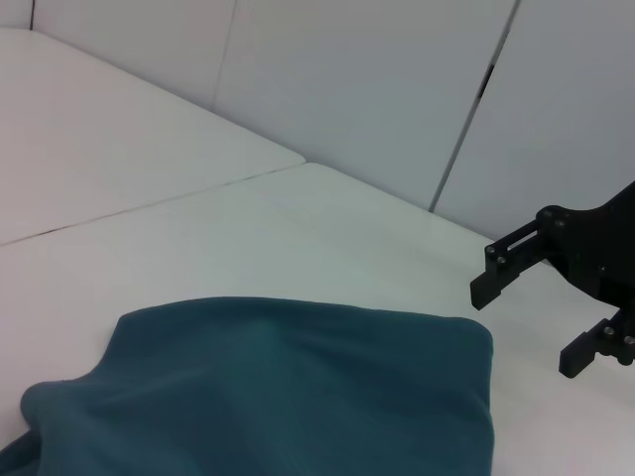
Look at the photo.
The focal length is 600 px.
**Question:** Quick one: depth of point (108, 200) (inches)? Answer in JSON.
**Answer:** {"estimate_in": 22.1}

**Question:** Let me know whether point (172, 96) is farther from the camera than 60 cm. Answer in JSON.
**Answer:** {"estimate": true}

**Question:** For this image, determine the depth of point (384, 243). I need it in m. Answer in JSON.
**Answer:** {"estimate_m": 0.670}

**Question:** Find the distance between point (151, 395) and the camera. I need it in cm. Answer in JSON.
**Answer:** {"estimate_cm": 33.3}

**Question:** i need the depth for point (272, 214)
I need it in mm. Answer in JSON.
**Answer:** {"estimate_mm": 648}

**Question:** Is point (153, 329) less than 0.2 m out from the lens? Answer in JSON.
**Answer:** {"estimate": false}

